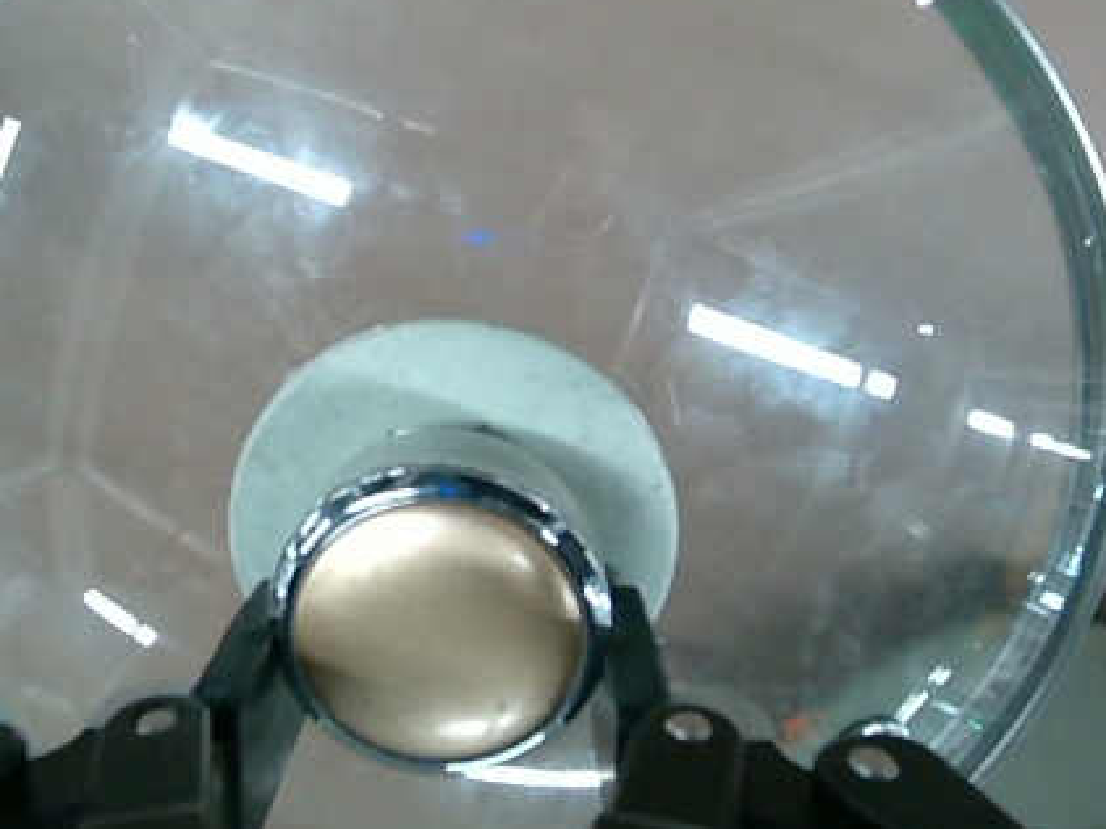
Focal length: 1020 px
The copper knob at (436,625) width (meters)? 0.044 m
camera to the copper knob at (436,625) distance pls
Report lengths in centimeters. 13.1 cm
